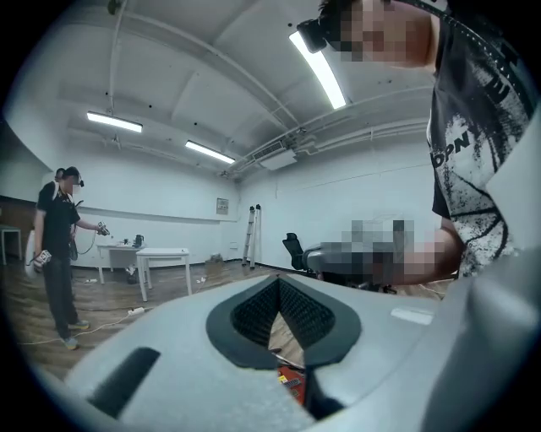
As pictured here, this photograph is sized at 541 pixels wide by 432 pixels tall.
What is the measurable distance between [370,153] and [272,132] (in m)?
2.278

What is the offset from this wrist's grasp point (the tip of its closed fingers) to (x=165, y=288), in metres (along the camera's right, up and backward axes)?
(-1.966, -1.292, -1.574)

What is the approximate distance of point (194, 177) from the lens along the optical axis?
362.1 centimetres

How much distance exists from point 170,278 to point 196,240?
60.01 inches

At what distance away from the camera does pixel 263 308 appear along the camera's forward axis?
80 mm

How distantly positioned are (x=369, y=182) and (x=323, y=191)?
0.968 m

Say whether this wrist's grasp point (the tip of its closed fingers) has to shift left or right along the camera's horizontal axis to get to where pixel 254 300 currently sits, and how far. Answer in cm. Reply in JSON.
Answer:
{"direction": "left", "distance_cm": 2.1}

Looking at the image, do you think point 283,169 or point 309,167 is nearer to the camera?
point 309,167

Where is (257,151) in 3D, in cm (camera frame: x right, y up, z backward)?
(-44.5, 169.3, -318.7)

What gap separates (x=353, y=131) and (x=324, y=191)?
144.1 cm

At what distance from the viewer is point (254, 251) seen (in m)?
3.739

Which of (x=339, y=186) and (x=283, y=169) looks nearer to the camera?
(x=339, y=186)

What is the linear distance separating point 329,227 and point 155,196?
14.450 feet

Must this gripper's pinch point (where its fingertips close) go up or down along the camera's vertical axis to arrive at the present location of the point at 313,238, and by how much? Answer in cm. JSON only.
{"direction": "down", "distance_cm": 47.3}

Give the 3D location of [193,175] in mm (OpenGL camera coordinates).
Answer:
(-2559, 1269, -3595)

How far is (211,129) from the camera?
2.567m

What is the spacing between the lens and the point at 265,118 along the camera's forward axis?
2.426 m

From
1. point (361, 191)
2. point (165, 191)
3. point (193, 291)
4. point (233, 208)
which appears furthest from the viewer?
point (233, 208)

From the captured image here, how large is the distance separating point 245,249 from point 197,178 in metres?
2.783

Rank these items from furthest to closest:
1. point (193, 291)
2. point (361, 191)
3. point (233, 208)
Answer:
point (233, 208) → point (361, 191) → point (193, 291)

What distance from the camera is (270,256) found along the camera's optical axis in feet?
11.365

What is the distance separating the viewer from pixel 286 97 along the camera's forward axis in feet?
6.333

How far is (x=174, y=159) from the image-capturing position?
304.9 cm

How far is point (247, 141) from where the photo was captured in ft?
10.194

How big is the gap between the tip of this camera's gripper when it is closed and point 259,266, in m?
3.897

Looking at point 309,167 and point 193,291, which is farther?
point 309,167

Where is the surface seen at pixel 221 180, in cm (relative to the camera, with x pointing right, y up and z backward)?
(-194.1, 123.6, -439.3)
